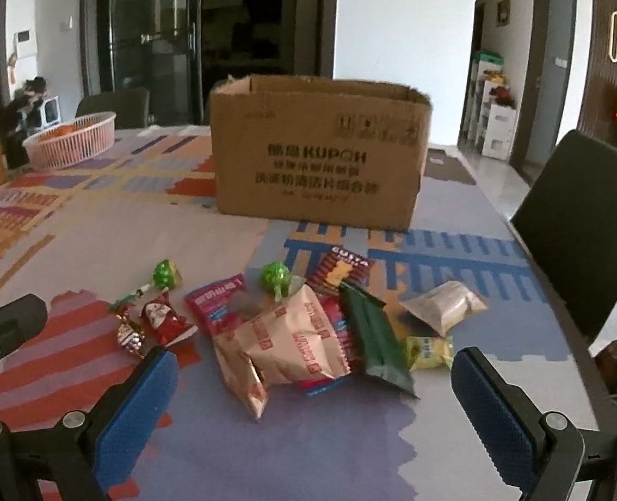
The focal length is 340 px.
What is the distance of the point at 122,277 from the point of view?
0.292 meters

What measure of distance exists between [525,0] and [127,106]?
12.537 feet

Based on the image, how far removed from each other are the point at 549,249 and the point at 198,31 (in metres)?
1.779

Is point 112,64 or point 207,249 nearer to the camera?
point 207,249

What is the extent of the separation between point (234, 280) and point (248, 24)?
3419 mm

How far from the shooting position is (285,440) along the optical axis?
0.573 feet

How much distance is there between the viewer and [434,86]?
1260 millimetres

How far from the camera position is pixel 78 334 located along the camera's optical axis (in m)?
0.227

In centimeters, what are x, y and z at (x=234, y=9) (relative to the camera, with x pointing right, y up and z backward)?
(-75.5, 241.9, -268.1)

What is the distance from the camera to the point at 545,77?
7.902ft

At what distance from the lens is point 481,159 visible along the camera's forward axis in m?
3.081

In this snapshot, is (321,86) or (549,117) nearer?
(321,86)

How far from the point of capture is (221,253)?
0.330 metres

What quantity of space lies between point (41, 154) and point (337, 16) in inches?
48.37

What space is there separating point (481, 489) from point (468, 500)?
0.011 m

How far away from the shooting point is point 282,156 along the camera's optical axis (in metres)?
0.338

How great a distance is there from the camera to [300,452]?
16.9 centimetres

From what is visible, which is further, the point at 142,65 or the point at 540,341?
the point at 142,65

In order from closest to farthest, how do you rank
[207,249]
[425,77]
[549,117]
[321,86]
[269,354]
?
[269,354]
[207,249]
[321,86]
[425,77]
[549,117]

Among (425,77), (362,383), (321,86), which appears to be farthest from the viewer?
(425,77)

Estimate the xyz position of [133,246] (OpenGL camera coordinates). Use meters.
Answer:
(-0.193, 0.004, -0.335)

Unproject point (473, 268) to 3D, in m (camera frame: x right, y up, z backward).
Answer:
(0.169, -0.019, -0.316)

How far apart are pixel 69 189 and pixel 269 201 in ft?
1.301
